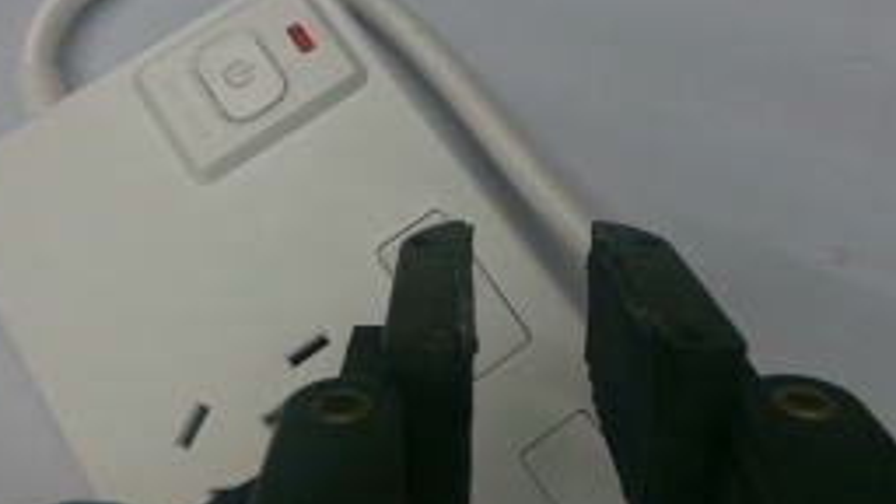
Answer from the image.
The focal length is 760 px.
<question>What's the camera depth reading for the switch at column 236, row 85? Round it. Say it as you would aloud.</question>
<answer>fourteen centimetres</answer>
